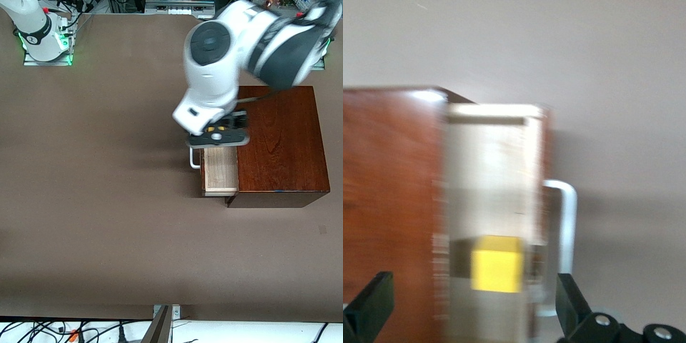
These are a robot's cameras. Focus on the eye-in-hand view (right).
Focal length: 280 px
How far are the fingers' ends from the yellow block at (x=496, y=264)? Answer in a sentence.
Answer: It measures 14.7 cm.
